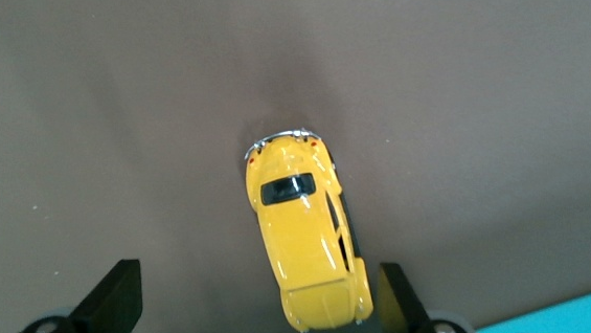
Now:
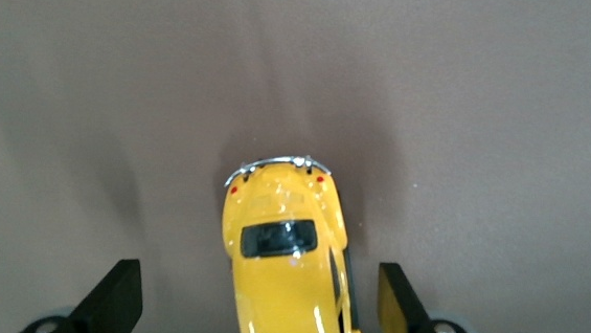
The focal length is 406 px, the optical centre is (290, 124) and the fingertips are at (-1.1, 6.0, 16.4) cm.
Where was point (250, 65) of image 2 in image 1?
[251, 67]
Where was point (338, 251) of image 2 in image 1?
[334, 195]
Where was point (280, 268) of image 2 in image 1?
[292, 210]
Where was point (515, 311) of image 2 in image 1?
[478, 230]
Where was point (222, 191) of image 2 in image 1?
[243, 163]
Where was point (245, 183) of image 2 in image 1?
[259, 155]
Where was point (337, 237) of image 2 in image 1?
[332, 185]
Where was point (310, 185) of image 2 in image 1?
[306, 149]
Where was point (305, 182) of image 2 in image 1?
[303, 147]
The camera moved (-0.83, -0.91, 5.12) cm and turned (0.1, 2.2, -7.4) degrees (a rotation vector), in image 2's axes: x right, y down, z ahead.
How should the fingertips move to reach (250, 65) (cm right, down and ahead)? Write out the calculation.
In image 1: (251, 67)
Lens distortion: small
Without the rotation = (251, 67) rotated by (-0.1, -2.2, 7.4) degrees = (243, 62)
Shift in x = 243 − 250 = -7 px, too small to triangulate
Depth ≈ 15.6 cm
Right of the camera = (x − centre x) × depth / focal length = (250 − 290) × 15.6 / 406 = -1.5 cm
Down from the camera = (y − centre y) × depth / focal length = (65 − 124) × 15.6 / 406 = -2.3 cm
Offset = (right, down, depth) − fingertips = (-1.5, -2.3, 15.6) − (-1.1, 6.0, 16.4) = (-0.4, -8.3, -0.8) cm
Between the fingers? no
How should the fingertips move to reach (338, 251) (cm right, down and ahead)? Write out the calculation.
In image 1: (334, 195)
Lens distortion: small
Without the rotation = (334, 195) rotated by (-0.1, -2.2, 7.4) degrees = (309, 200)
Shift in y = 200 − 251 = -51 px
Pixels from centre = 200 − 124 = 76 px
Depth = (focal length × move down − pixels from centre × move ahead) / shift = (406 × (-0.91) − 76 × 5.12) / (-51) = (-369.46 − 389.12) / (-51) = -758.58 / (-51) = 14.9 cm
Right of the camera = (x − centre x) × depth / focal length = (338 − 290) × 14.9 / 406 = 1.8 cm
Down from the camera = (y − centre y) × depth / focal length = (251 − 124) × 14.9 / 406 = 4.7 cm
Offset = (right, down, depth) − fingertips = (1.8, 4.7, 14.9) − (-1.1, 6.0, 16.4) = (2.9, -1.3, -1.5) cm
Between the fingers? maybe
